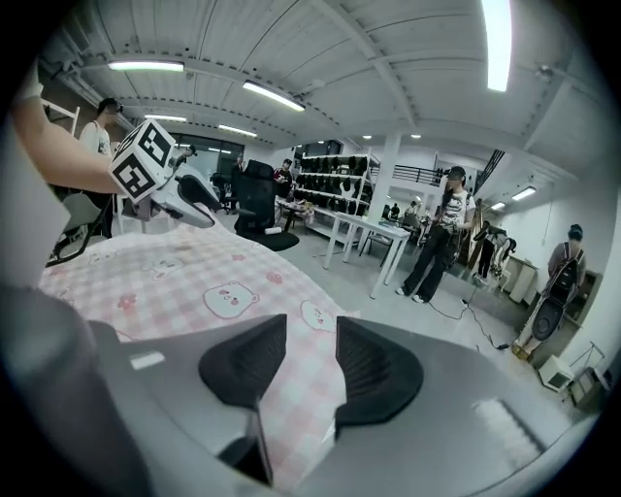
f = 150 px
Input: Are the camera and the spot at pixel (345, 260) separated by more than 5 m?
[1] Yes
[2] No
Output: [2] No
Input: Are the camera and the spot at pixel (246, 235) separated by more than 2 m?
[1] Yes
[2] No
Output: [2] No
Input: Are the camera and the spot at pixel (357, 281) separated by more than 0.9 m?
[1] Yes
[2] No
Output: [1] Yes
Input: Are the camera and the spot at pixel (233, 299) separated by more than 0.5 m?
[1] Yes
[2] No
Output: [2] No
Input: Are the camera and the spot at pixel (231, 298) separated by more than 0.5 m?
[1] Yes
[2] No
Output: [2] No
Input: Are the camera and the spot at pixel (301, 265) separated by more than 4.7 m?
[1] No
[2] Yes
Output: [1] No
